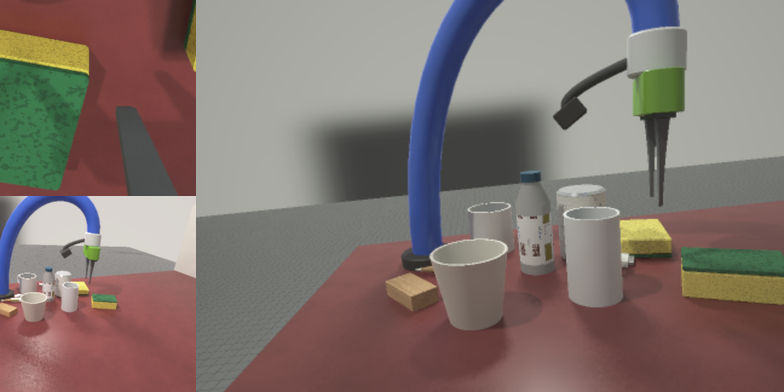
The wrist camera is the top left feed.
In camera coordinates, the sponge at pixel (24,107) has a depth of 0.225 meters.
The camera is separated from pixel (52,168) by 0.261 meters.
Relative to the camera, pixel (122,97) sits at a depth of 0.272 meters.
